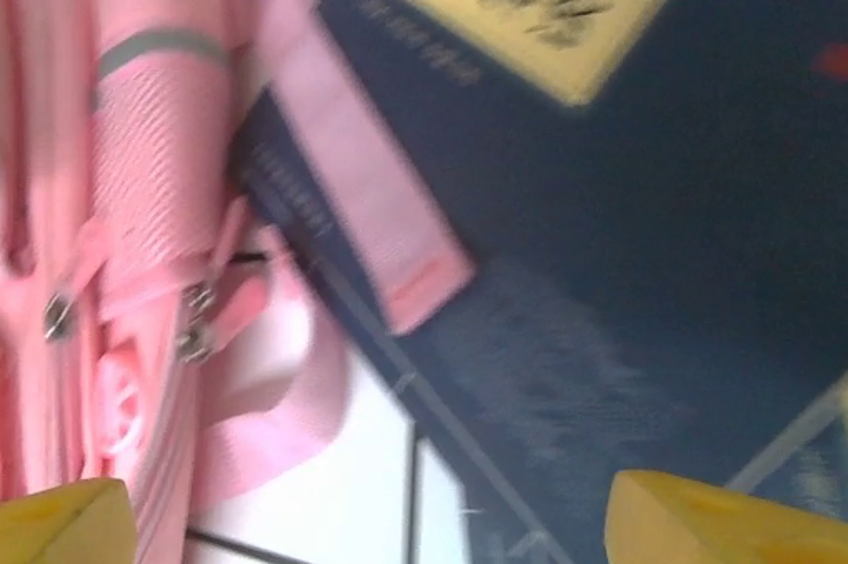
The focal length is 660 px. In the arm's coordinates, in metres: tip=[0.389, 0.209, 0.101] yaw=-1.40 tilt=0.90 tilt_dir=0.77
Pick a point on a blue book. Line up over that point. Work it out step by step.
Blue book: pixel (605, 177)
Spot straight below the gripper: (557, 473)
Offset right in the image ≈ 0.021 m
Offset up in the image ≈ 0.065 m
Image right, in the arm's axes = (cos(yaw), sin(yaw)) = (cos(-1.40), sin(-1.40)) = (0.170, -0.985)
Image up, in the arm's axes = (-sin(yaw), cos(yaw)) = (0.985, 0.170)
Move = offset right × image right + offset up × image up = 0.021 × (0.170, -0.985) + 0.065 × (0.985, 0.170) = (0.068, -0.010) m
Goal = tip + move = (0.389, 0.209) + (0.068, -0.010) = (0.457, 0.199) m
Length of the move = √(0.068² + (-0.010)²) = 0.069 m
Lined up already (within 0.02 m)? 0.069 ≥ 0.02, so no
